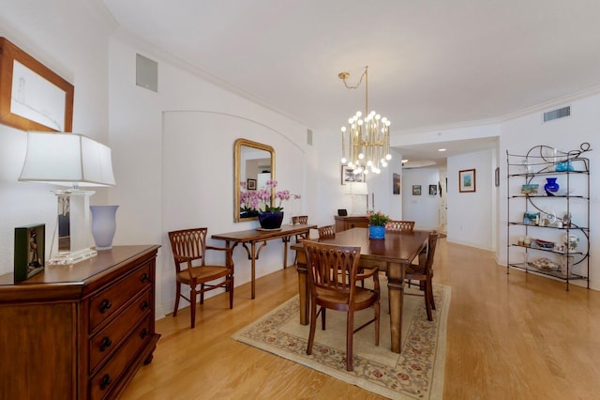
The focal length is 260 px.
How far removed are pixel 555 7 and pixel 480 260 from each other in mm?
4488

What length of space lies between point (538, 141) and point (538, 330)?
3.33m

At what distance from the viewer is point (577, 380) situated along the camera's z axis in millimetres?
1811

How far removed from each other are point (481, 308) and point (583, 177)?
2.75m

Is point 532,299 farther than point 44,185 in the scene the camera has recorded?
Yes

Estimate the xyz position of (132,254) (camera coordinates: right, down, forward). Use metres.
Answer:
(-1.06, 0.35, 1.65)

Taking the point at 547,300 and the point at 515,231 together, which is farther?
the point at 515,231

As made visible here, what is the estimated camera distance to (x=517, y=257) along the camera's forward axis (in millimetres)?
4664

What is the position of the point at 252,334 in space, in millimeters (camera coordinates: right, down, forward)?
(-436, 1239, 2412)

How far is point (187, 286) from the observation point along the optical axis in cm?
309

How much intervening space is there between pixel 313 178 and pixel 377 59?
2.99 meters

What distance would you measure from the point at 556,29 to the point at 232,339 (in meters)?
3.99

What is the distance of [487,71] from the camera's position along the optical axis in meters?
3.10

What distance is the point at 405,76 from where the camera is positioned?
10.5 feet

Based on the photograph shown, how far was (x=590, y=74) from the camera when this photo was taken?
322 cm

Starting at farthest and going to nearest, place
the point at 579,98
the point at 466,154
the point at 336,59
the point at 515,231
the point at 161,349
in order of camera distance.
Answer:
the point at 466,154
the point at 515,231
the point at 579,98
the point at 336,59
the point at 161,349

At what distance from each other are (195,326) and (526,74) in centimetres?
473

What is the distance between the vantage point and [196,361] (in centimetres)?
202

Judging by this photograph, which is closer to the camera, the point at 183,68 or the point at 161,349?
the point at 161,349

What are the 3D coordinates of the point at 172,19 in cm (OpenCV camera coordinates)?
(-108, -154, 223)

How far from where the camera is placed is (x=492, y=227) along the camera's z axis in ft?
20.4

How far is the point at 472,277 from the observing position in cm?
416

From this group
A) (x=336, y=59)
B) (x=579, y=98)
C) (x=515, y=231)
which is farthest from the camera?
(x=515, y=231)
